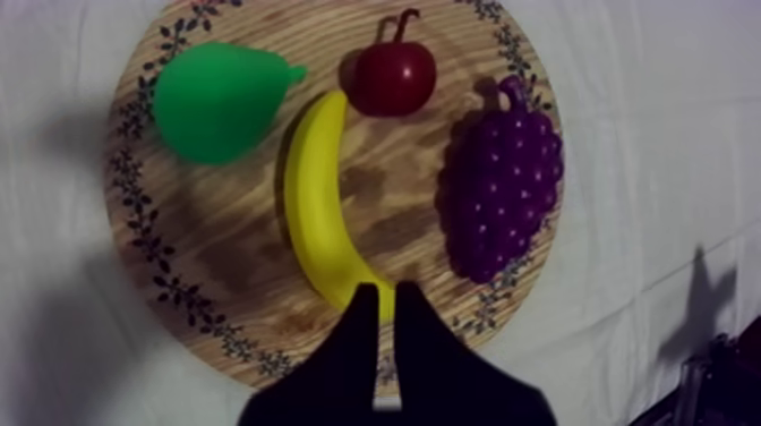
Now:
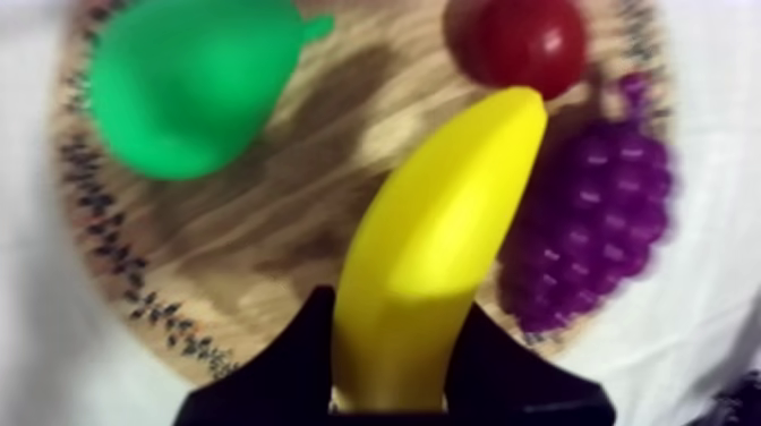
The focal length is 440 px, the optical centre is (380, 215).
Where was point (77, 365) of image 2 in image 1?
[104, 365]
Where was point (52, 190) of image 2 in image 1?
[97, 202]
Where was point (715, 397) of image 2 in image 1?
[687, 362]
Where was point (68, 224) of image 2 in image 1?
[113, 223]
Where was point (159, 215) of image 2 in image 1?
[186, 212]
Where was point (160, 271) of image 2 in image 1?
[186, 258]
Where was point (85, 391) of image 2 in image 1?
[109, 392]
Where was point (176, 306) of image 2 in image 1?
[198, 288]
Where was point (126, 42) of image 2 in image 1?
[185, 66]
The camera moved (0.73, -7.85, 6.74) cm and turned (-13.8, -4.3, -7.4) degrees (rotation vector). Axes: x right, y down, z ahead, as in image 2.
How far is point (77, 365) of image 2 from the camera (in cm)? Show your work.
In image 1: (104, 365)
Lens distortion: too large to triangulate
Estimated depth ≈ 21.8 cm
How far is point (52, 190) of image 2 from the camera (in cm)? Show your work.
In image 1: (97, 202)
Lens distortion: too large to triangulate
Estimated depth ≈ 17.9 cm
